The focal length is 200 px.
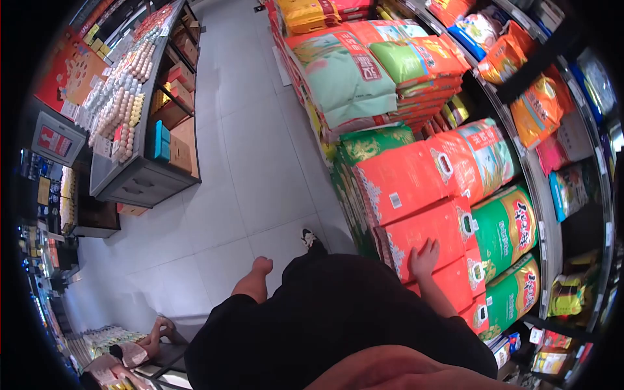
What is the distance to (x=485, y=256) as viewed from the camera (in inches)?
25.89

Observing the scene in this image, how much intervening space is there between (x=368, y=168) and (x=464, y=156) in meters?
0.485

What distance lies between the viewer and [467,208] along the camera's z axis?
2.271 feet

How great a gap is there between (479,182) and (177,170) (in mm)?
2184

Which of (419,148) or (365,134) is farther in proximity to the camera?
(365,134)

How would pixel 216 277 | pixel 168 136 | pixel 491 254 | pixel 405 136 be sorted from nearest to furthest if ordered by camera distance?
pixel 491 254, pixel 405 136, pixel 168 136, pixel 216 277

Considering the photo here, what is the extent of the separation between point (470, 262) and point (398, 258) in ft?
1.256

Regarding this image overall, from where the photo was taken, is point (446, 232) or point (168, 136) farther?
point (168, 136)

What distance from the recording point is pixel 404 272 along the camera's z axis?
0.694m

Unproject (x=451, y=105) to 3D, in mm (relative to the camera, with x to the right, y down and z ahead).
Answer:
(903, -648, 1101)

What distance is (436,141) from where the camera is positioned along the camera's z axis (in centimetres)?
79.0

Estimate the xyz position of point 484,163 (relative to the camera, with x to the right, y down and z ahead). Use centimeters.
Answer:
(76.3, -15.5, 71.4)

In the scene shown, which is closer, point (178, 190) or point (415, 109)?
point (415, 109)

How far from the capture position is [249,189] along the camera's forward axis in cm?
165.6

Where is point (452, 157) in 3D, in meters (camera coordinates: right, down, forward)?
(0.581, -0.178, 0.760)

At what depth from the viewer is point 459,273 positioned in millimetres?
658

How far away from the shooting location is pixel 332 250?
4.810 feet

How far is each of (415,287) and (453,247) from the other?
229 millimetres

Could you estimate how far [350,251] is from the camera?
1.480 m

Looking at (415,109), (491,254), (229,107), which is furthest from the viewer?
(229,107)

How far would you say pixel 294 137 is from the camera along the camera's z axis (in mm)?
1740

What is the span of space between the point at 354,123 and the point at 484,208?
2.561ft

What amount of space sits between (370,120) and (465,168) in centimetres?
54.6
